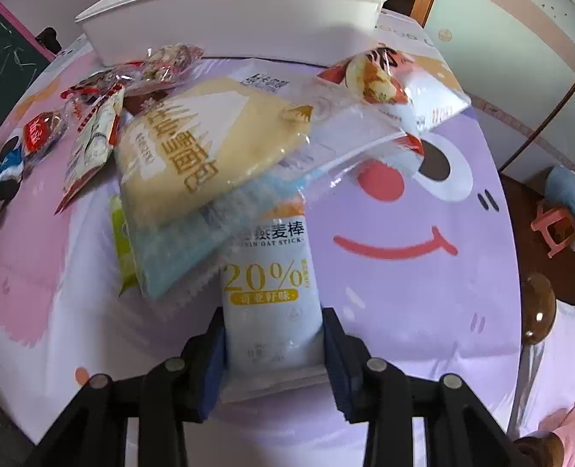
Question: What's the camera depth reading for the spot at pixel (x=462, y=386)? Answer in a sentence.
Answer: It's 0.059 metres away.

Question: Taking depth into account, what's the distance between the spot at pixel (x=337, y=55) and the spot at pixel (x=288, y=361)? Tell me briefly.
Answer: Roughly 0.235 metres in a straight line.

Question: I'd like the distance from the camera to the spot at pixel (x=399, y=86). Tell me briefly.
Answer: Around 0.120 metres.

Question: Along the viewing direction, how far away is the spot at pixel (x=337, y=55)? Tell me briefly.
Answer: 0.192 metres.

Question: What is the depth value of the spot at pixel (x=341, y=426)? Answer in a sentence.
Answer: The spot at pixel (x=341, y=426) sits about 0.105 metres away.

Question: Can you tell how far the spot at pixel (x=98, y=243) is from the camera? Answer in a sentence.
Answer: The camera is 0.136 metres from the spot at pixel (x=98, y=243).

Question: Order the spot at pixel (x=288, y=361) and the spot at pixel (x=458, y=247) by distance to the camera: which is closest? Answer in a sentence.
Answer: That would be the spot at pixel (x=288, y=361).

